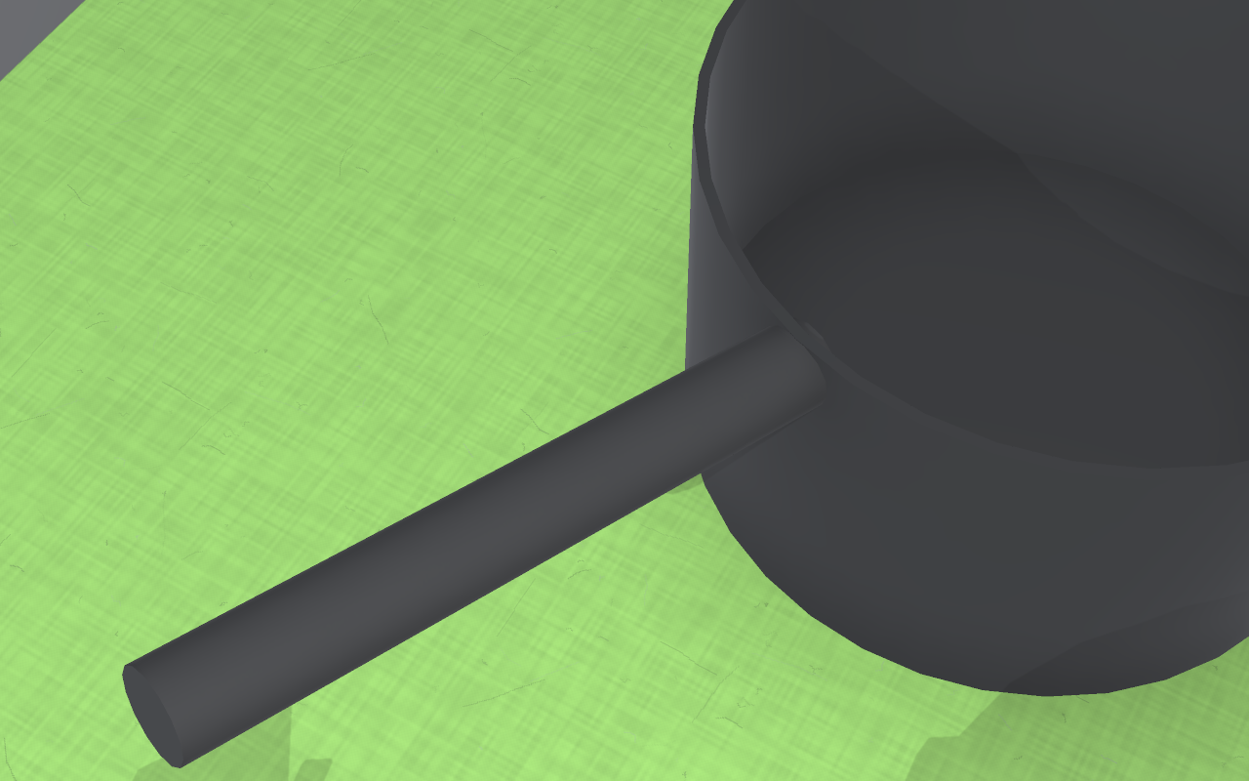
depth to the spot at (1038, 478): 0.423 m.
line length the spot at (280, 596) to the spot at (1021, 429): 0.263 m.
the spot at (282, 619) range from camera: 0.365 m.
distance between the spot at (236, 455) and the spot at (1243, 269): 0.311 m.
